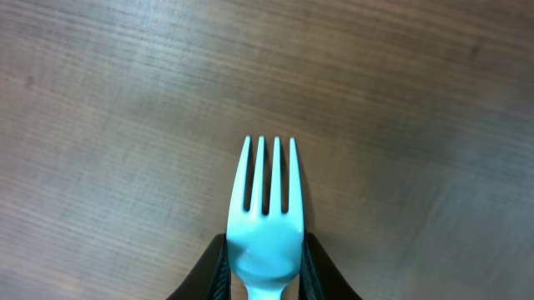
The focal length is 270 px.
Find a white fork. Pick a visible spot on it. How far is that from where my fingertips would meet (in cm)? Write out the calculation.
Where the fingertips would meet: pixel (265, 246), depth ≈ 9.5 cm
White fork: pixel (264, 237), depth ≈ 8.7 cm
Ahead = object depth - fingertip depth = 8.7 - 9.5 = -0.8 cm
Right of the fingertips ≈ 0.0 cm
Down from the fingertips ≈ -0.6 cm
Distance = √(ahead² + right² + down²) = √((-0.8)² + 0.0² + (-0.6)²) = 1.0 cm
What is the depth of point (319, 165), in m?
0.093
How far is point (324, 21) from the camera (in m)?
0.081
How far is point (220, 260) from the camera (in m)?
0.073
